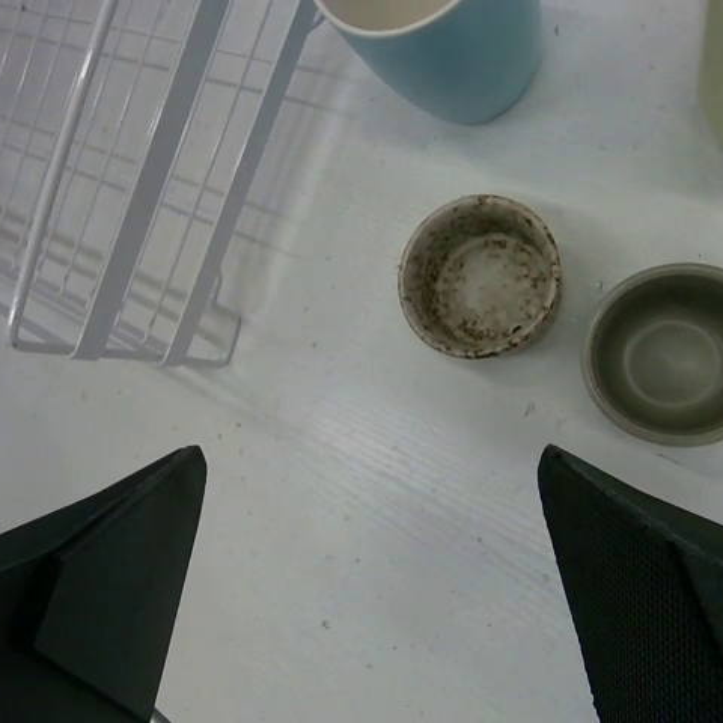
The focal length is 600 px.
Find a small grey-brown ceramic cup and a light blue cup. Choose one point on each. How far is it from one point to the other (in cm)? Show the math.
Small grey-brown ceramic cup: at (687, 347), depth ~ 25.0 cm
Light blue cup: at (460, 56), depth ~ 23.0 cm
Difference in the image plane ~ 15.0 cm
Depth difference = 25.0 - 23.0 = 2.0 cm
Distance = sqrt(difference in the image plane**2 + depth difference**2) = sqrt(15.0**2 + 2.0**2) = 15.1 cm
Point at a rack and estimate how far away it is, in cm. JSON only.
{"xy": [128, 204], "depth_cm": 25.2}
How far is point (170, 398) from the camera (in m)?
0.377
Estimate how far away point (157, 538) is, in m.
0.115
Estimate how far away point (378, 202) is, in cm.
32.4
